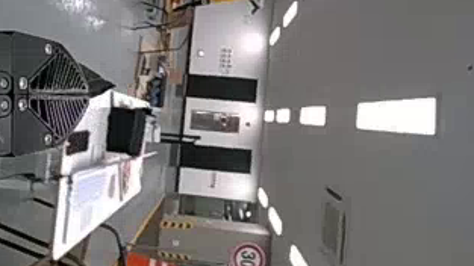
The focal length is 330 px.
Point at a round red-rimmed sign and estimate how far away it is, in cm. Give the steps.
Pixel: (247, 257)
Edge pixels: (232, 259), (265, 259)
Size in the image = 265 - 232 = 33 px
Actual size ~ 47.8 cm
Distance = focal length * actual size / size in the image = 330 * 47.8 / 33 = 478.0 cm
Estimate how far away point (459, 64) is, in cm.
208.4
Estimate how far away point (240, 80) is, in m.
8.331
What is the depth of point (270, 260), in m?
7.063
